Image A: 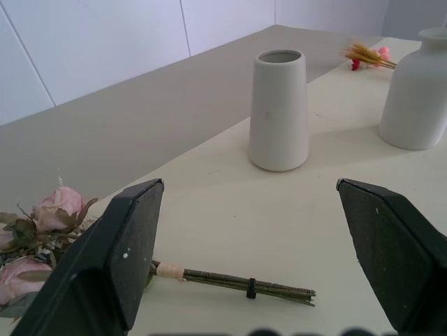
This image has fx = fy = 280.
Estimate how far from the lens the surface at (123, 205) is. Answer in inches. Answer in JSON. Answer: {"estimate_in": 2.9}
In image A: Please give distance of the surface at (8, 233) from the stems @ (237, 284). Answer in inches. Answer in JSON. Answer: {"estimate_in": 7.6}
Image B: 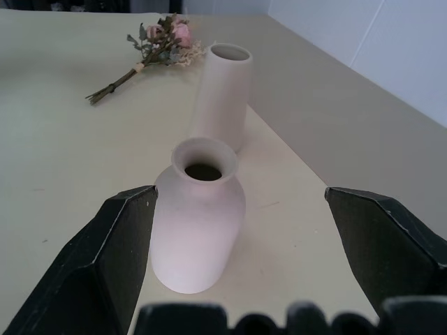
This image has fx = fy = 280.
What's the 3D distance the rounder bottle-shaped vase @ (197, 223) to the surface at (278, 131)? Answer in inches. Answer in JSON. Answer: {"estimate_in": 13.4}
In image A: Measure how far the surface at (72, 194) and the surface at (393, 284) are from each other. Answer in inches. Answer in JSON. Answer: {"estimate_in": 10.2}
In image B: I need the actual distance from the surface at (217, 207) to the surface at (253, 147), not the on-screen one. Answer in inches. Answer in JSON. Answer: {"estimate_in": 10.6}
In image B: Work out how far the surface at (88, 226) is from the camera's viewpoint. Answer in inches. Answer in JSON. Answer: {"estimate_in": 2.6}
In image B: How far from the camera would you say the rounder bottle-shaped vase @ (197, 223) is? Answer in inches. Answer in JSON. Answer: {"estimate_in": 7.2}
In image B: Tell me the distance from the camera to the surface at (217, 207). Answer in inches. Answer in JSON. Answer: {"estimate_in": 7.2}
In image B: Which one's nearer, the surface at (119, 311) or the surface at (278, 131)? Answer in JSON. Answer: {"estimate": "surface at (119, 311)"}
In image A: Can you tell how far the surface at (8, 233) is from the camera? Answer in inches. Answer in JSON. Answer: {"estimate_in": 8.6}
